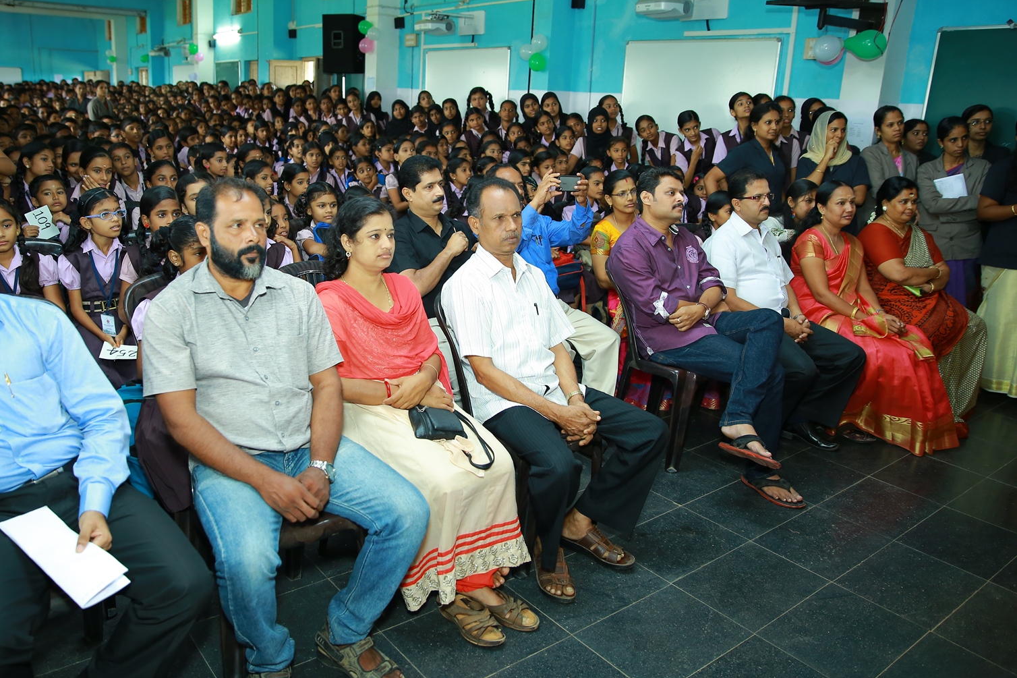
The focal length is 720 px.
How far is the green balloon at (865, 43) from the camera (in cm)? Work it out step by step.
Edge pixels: (843, 43), (887, 43)
Real span ≈ 34.9 cm
Apparent span = 887 − 843 = 44 px
Distance = focal length × real span ÷ apparent span = 720 × 34.9 ÷ 44 = 571.1 cm
